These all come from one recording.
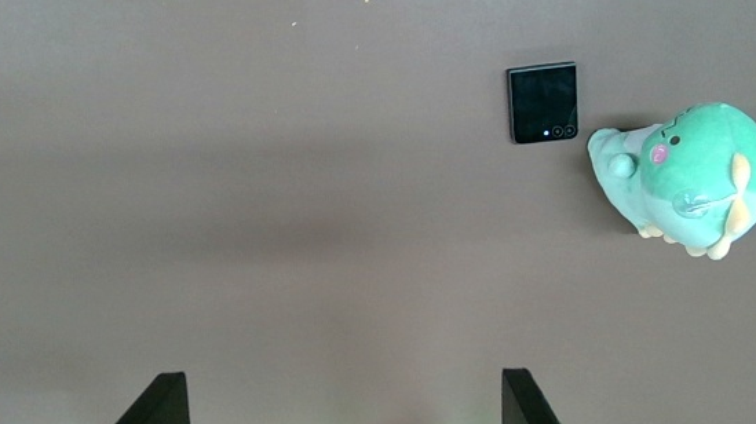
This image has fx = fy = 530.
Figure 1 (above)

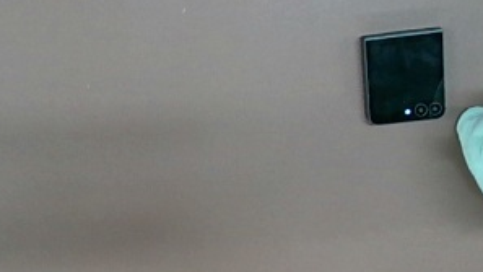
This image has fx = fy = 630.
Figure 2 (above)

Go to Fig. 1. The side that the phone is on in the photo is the right.
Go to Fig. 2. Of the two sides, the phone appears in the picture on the right.
